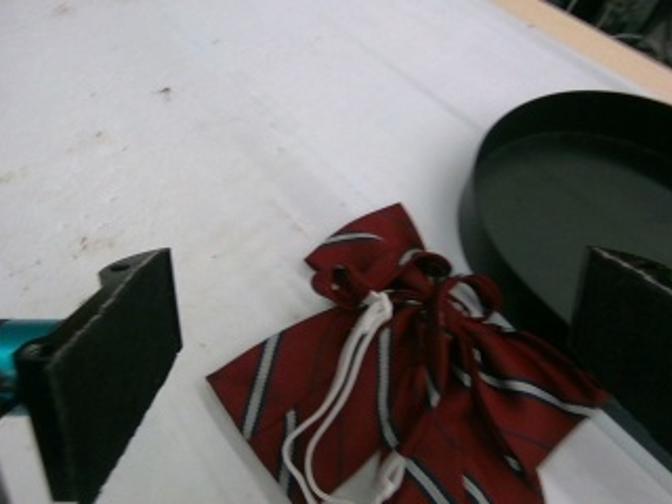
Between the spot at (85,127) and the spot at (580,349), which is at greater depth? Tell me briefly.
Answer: The spot at (85,127), I'd say.
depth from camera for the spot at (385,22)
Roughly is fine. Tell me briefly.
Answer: Depth: 33 centimeters.
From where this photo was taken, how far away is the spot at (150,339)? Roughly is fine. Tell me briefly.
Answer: About 8 centimeters from the camera.
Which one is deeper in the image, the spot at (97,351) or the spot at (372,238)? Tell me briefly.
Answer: Looks like the spot at (372,238).
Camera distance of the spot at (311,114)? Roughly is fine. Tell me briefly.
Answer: It's roughly 27 centimeters from the lens.
